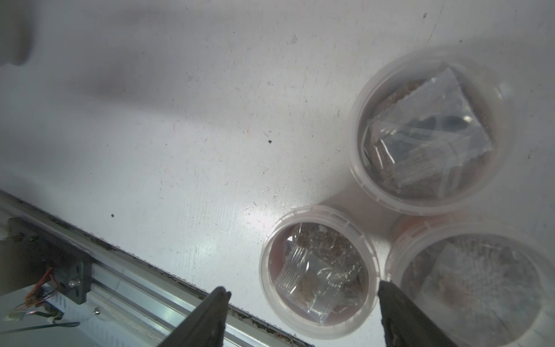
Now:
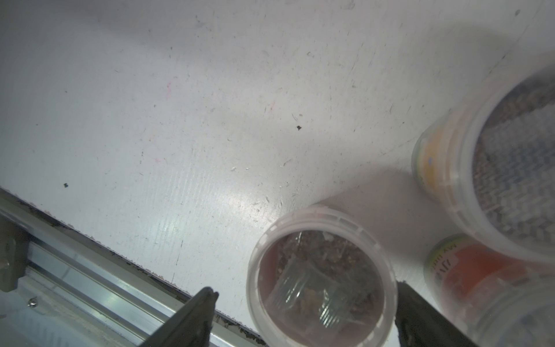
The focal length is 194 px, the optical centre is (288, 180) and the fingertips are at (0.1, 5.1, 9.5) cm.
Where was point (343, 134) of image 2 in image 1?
[304, 141]
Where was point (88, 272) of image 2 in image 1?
[133, 283]
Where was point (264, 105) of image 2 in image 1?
[242, 128]
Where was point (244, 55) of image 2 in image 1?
[223, 94]
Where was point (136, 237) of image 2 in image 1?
[163, 249]
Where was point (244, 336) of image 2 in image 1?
[256, 326]
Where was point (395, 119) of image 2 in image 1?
[343, 121]
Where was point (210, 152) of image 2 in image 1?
[208, 173]
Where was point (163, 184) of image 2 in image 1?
[178, 204]
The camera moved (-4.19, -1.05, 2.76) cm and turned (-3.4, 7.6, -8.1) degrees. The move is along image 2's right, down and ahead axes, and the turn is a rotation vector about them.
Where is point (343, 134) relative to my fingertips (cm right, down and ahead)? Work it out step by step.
In image 1: (304, 141)
Lens distortion: small
With the camera's turn undone = (304, 141) rotated by (3.4, -7.6, 8.1) degrees = (285, 130)
Parallax in x = 285 - 343 = -58 px
Pixels from centre = 285 - 288 = -3 px
Depth = (focal length * move right - pixels from centre * move ahead) / parallax = (194 * (-4.19) - (-3) * 2.76) / (-58) = (-812.86 - (-8.28)) / (-58) = -804.58 / (-58) = 13.9 cm
Right of the camera ≈ 4.0 cm
Down from the camera ≈ -3.0 cm
Offset = (right, down, depth) - fingertips = (4.0, -3.0, 13.9) - (0.1, 5.1, 9.5) = (3.9, -8.1, 4.4) cm
Between the fingers? no
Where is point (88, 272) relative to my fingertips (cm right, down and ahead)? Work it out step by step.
In image 1: (133, 283)
Lens distortion: small, but non-square pixels can throw off triangulation
Depth ≈ 19.4 cm
Right of the camera ≈ -20.1 cm
Down from the camera ≈ 8.6 cm
Offset = (right, down, depth) - fingertips = (-20.1, 8.6, 19.4) - (0.1, 5.1, 9.5) = (-20.2, 3.5, 9.9) cm
Between the fingers? no
